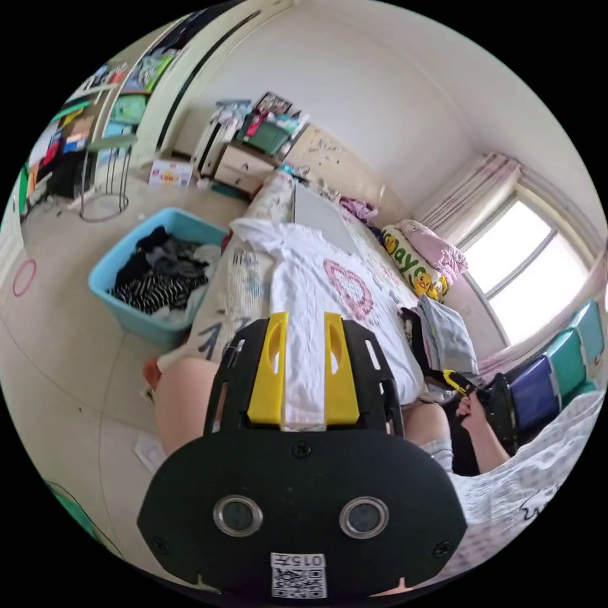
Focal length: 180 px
Question: I need to know: is pixel (x=415, y=343) over 1 metre from the camera?
[a] Yes
[b] No
Answer: b

Question: Find the depth of pixel (x=312, y=178).
[a] 1.70 metres
[b] 0.79 metres
Answer: a

Question: Pixel (x=454, y=319) or pixel (x=377, y=169), which one's closer?
[a] pixel (x=377, y=169)
[b] pixel (x=454, y=319)
Answer: b

Question: How far from the camera would you say pixel (x=394, y=229) is?
[a] 1.05 metres
[b] 0.57 metres
[c] 1.96 metres
[d] 3.65 metres
Answer: c

Question: Work out how far pixel (x=278, y=166) is from the camera's viewpoint.
[a] 1.51 metres
[b] 2.74 metres
Answer: a

Question: Report the depth value at pixel (x=422, y=180).
[a] 2.06 metres
[b] 4.39 metres
Answer: a

Question: Please compute the straight-line distance between pixel (x=312, y=178) and pixel (x=422, y=180).
[a] 1.96 metres
[b] 3.94 metres
[c] 5.59 metres
[d] 2.78 metres
Answer: a

